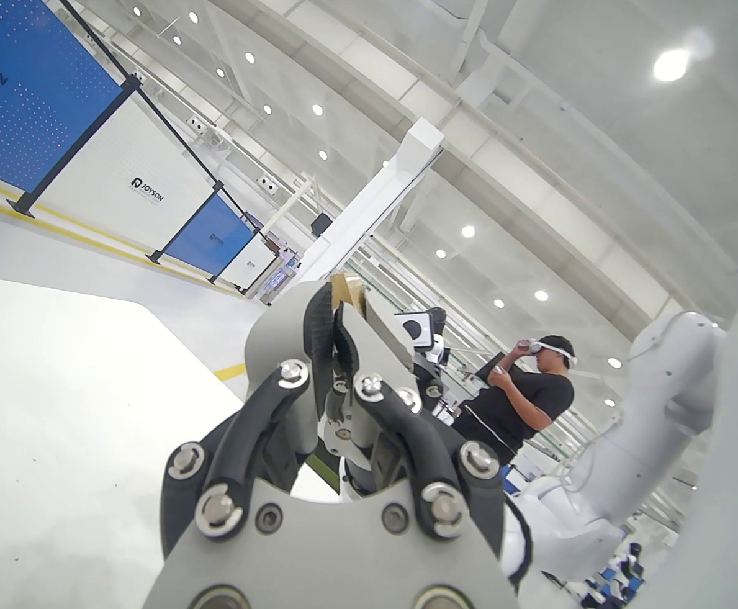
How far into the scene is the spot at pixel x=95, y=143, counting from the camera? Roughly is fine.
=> 1.8m.
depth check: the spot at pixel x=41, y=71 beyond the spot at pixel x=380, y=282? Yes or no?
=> No.
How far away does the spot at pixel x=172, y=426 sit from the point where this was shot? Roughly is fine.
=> 0.4m.
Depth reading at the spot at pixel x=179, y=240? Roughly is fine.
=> 3.2m.
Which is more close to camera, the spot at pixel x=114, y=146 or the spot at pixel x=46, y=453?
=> The spot at pixel x=46, y=453.
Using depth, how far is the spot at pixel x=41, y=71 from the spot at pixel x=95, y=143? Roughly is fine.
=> 0.6m.
